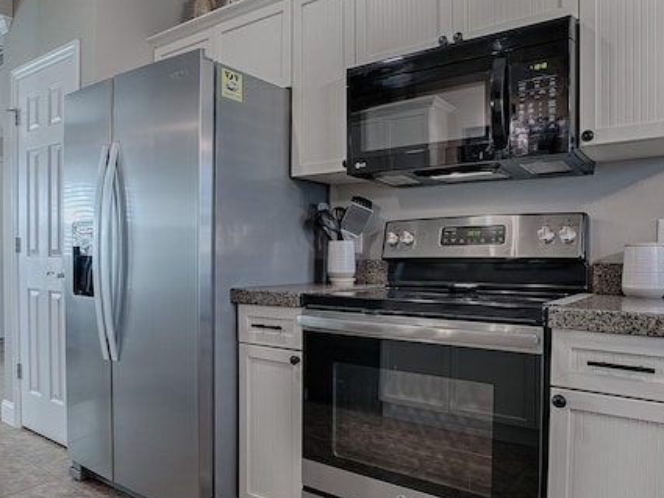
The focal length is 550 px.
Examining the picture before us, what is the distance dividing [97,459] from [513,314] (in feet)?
6.22

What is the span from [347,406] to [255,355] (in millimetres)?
451

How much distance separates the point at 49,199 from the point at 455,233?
2298mm

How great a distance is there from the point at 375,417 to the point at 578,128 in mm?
1098

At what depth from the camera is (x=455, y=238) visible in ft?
7.28

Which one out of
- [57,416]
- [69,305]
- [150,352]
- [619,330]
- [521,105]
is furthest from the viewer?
[57,416]

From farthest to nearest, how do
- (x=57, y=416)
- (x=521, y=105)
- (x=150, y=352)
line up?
(x=57, y=416), (x=150, y=352), (x=521, y=105)

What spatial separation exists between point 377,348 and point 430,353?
0.59 ft

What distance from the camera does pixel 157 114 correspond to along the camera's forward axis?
2107 mm

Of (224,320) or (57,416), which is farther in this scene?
(57,416)

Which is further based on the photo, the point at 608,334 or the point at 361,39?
the point at 361,39

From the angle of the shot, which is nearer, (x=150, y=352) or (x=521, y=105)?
(x=521, y=105)

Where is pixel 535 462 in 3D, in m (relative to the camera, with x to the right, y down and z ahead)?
(0.52, 0.56, 1.45)

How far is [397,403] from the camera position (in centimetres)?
168

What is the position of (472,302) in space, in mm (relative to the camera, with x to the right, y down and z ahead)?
(398, 153, 1595)

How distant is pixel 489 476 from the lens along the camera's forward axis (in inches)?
59.9

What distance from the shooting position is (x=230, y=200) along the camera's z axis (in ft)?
6.84

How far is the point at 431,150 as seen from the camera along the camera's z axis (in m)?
1.97

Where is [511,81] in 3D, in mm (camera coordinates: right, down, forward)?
(559, -522, 1785)

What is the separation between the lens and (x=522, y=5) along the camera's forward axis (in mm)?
1865

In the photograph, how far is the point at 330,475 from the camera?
1827 millimetres

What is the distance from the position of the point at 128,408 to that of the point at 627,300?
6.08ft

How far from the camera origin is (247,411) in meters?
2.08
